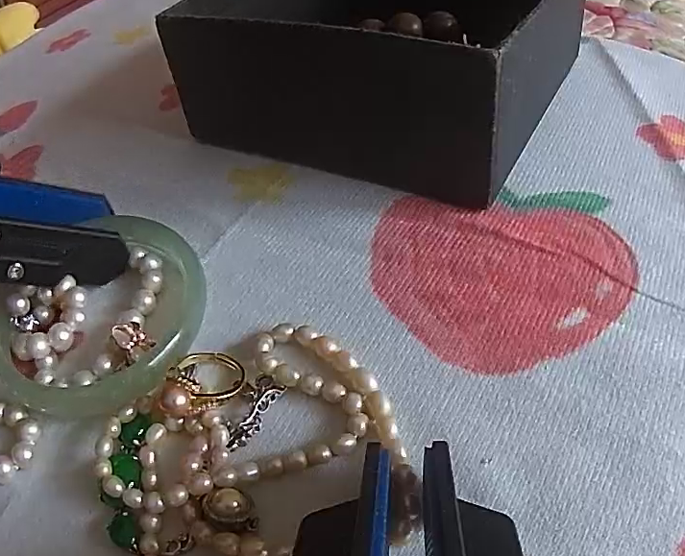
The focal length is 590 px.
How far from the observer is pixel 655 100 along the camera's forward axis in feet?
0.735

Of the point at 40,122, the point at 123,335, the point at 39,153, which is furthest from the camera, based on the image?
the point at 40,122

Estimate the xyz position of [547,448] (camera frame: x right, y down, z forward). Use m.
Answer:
(0.047, 0.039, 0.126)

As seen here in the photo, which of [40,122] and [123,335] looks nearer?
[123,335]

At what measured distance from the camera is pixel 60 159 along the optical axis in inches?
9.63

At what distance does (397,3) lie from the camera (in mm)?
265

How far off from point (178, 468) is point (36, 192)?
4.04 inches

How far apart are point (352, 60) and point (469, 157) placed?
0.148 feet

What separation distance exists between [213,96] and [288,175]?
0.042 m

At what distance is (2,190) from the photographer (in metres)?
0.166

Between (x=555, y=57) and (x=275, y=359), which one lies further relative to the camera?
(x=555, y=57)

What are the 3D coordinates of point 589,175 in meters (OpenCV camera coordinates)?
(0.085, -0.037, 0.191)

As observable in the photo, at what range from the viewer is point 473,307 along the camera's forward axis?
0.158 metres

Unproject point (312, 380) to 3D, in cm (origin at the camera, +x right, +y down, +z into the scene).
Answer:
(-0.7, 2.5, 14.4)

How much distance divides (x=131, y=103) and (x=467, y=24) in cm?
16.4

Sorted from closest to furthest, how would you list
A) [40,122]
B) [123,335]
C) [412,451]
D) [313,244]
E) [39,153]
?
1. [412,451]
2. [123,335]
3. [313,244]
4. [39,153]
5. [40,122]

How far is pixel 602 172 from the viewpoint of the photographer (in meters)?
0.192

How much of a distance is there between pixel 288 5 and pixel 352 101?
0.340ft

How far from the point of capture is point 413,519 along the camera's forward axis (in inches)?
4.62

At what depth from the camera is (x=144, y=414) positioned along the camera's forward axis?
14.3 centimetres

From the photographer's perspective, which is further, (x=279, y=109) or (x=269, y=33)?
(x=279, y=109)

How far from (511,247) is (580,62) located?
135 mm

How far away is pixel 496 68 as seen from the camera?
0.474ft
